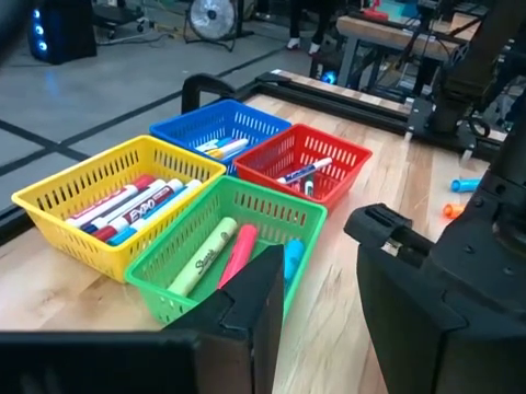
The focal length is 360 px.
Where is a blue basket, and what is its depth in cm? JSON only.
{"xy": [225, 119], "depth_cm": 51.9}
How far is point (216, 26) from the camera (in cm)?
421.6
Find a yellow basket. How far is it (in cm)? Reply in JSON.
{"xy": [56, 197], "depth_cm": 31.5}
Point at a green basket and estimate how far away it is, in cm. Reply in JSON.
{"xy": [287, 218], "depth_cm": 35.2}
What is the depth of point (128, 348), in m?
0.04
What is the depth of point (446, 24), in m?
2.04
